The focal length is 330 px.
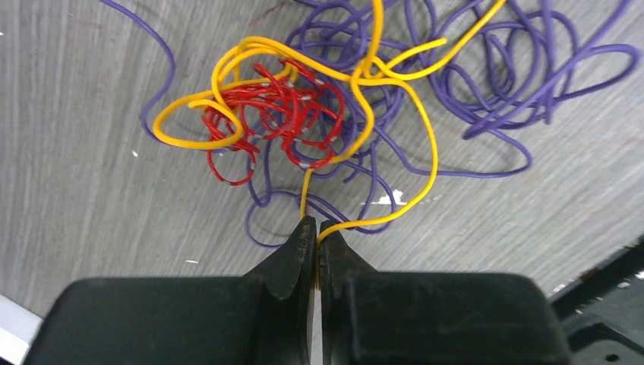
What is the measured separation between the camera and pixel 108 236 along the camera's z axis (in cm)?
19.3

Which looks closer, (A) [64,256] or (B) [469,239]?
(B) [469,239]

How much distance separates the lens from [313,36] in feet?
0.41

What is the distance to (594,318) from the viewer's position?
0.552 ft

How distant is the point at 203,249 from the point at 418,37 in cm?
15.3

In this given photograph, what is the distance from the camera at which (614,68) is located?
0.12 m

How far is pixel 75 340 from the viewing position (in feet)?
0.10

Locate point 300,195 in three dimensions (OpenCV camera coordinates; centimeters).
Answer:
(-1.0, 0.5, 15.9)

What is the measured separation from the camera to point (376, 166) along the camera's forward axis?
14.4cm

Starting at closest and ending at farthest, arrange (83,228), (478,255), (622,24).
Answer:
(622,24), (478,255), (83,228)

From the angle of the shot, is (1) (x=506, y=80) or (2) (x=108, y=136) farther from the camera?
(2) (x=108, y=136)

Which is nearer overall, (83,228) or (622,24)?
(622,24)

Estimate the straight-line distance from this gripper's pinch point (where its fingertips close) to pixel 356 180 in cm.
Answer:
2.7

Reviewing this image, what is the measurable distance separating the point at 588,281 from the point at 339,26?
6.69 inches

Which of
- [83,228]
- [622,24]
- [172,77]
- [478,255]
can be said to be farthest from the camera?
[83,228]

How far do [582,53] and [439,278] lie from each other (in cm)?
12.3

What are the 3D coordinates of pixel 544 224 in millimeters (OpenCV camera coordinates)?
(102, 18, 148)

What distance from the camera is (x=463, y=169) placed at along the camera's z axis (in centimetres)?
14.2

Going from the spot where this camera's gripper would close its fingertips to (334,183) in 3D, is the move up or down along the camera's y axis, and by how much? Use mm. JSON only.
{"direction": "up", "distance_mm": 18}

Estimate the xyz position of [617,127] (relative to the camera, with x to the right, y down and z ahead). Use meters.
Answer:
(0.113, -0.022, 0.125)

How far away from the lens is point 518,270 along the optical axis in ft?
0.53

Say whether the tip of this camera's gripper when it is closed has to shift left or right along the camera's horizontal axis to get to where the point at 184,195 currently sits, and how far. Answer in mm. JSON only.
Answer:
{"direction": "left", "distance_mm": 69}

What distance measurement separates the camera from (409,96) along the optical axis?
0.13m

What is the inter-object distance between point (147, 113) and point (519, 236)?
182 millimetres

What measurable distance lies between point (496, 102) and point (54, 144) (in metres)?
0.21

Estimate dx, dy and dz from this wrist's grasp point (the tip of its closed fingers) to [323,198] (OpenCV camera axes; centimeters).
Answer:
(0.3, -1.1, 0.9)

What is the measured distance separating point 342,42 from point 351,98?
0.02 metres
